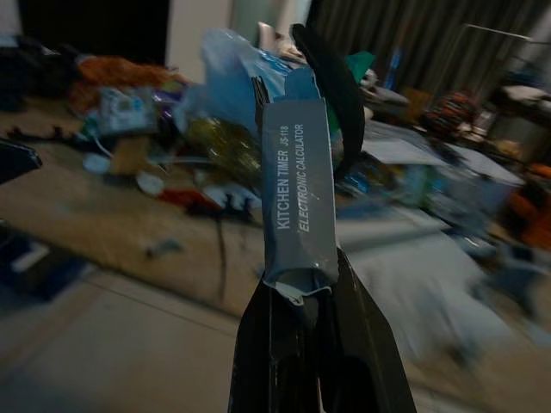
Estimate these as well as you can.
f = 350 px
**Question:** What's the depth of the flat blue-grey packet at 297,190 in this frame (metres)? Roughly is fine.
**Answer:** Approx. 0.08 m

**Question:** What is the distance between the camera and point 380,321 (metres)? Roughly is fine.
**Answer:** Approx. 0.07 m

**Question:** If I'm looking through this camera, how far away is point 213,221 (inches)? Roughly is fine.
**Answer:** Approx. 15 in

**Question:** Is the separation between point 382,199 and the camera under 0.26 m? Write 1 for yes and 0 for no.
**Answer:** 0

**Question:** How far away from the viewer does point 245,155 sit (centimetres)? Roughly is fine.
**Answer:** Approx. 43 cm

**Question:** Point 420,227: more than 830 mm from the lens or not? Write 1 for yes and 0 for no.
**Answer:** 0

